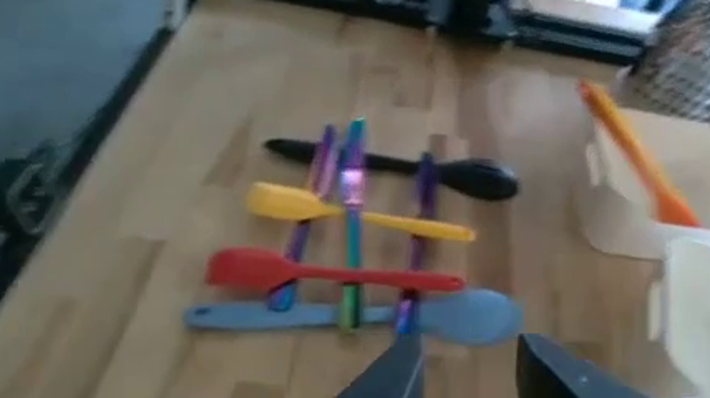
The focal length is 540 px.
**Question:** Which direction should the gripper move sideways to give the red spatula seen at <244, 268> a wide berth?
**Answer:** right

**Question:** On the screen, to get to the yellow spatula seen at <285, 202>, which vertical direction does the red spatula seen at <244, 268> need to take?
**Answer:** up

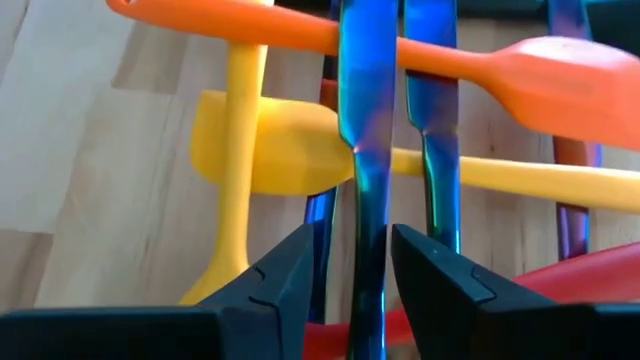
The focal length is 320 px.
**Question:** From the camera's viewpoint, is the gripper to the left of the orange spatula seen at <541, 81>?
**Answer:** Yep.

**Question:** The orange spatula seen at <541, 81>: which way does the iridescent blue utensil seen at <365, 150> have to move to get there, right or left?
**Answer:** right

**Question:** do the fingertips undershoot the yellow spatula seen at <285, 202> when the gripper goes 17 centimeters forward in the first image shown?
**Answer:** Yep.

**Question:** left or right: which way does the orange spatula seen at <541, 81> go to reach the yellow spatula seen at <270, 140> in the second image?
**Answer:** left

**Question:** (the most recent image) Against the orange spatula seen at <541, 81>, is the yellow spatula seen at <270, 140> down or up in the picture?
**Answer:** down

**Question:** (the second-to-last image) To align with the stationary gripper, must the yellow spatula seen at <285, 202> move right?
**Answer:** Yep.

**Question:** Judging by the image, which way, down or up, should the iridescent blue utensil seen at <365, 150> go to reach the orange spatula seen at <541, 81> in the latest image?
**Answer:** up

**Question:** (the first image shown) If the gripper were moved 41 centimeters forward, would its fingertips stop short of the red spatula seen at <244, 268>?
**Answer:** Nope.

